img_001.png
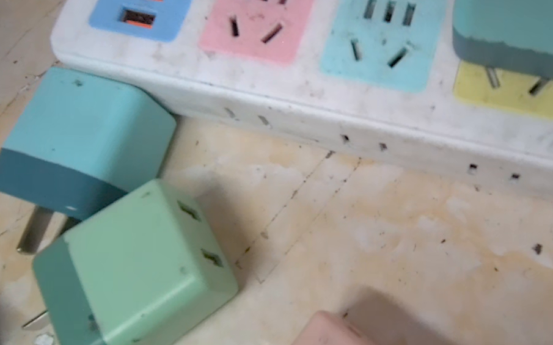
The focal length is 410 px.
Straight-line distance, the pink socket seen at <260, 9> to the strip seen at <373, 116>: 5.3cm.
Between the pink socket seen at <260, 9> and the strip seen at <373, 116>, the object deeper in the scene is the pink socket.
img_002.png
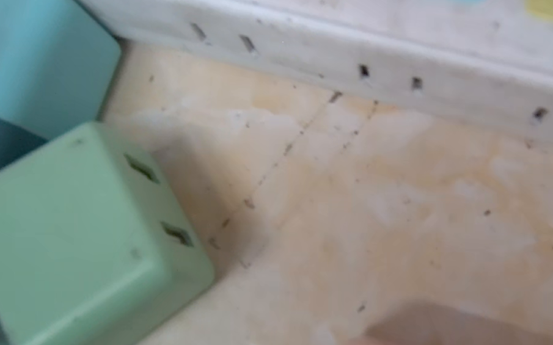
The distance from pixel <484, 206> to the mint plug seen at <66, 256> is 9.4cm.
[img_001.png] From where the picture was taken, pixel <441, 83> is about 11.8cm away.
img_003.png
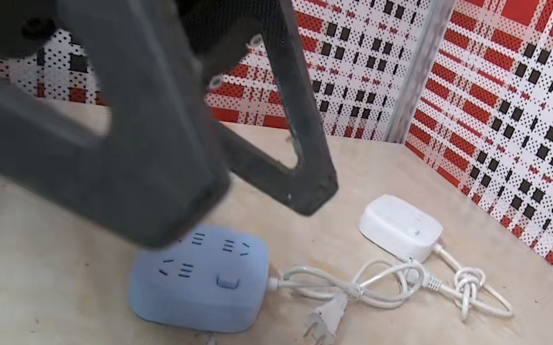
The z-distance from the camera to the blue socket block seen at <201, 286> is 33.4cm.
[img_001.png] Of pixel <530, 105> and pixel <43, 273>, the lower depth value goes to pixel <530, 105>.
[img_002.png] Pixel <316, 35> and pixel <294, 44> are 0.9cm apart.
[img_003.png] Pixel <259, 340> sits 33.6cm from the camera.
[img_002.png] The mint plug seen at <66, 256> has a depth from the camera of 9.6cm.
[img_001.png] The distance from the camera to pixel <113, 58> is 16.2cm.
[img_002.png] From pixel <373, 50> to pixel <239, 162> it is 4.8cm.
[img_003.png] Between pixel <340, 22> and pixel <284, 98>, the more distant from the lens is pixel <340, 22>.
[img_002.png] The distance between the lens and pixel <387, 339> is 9.6cm.
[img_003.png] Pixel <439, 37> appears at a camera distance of 84.6cm.
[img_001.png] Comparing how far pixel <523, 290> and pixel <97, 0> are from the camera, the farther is pixel <97, 0>.
